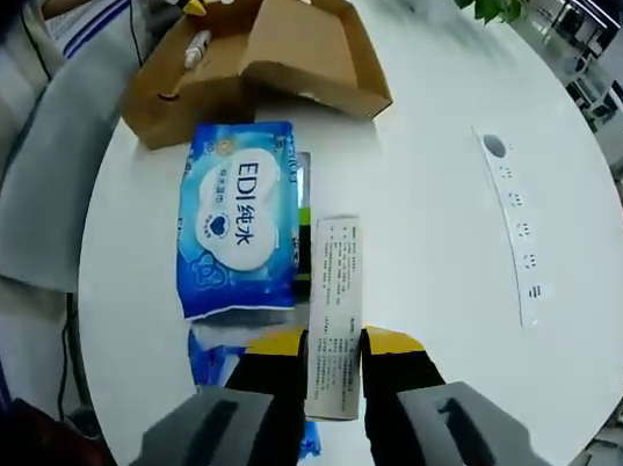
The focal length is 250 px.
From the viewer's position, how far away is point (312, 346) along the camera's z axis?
11.0 centimetres

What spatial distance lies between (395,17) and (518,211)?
1.636 ft

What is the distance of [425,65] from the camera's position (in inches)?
12.27

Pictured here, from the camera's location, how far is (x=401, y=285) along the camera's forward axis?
0.214 meters

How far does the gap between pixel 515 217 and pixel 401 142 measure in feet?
0.589

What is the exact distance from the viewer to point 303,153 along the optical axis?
0.835ft

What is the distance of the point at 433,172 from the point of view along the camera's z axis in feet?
0.815

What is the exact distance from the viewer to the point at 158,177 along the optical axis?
0.833ft

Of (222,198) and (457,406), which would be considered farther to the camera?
(222,198)

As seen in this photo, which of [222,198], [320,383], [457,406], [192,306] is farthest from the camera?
[222,198]

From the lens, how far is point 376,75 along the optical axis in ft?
0.800

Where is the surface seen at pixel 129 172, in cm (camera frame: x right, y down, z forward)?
(-25.2, -7.9, 25.9)

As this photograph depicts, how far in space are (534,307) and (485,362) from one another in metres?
0.101

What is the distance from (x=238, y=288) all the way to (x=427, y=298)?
0.171 m

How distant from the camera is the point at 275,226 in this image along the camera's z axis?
0.637 ft

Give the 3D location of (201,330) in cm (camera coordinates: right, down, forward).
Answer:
(-9.4, 8.3, 18.0)

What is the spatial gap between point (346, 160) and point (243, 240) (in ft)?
0.457

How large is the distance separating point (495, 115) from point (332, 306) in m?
0.404

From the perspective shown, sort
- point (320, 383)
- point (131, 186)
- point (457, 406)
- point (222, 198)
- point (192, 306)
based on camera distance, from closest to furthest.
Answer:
point (457, 406), point (320, 383), point (192, 306), point (222, 198), point (131, 186)

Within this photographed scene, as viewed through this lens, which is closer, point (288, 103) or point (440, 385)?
point (440, 385)

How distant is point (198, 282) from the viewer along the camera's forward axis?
0.607 feet

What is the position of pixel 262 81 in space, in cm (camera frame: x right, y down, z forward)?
(-4.7, -13.5, 18.7)

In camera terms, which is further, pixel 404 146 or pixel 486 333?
pixel 404 146
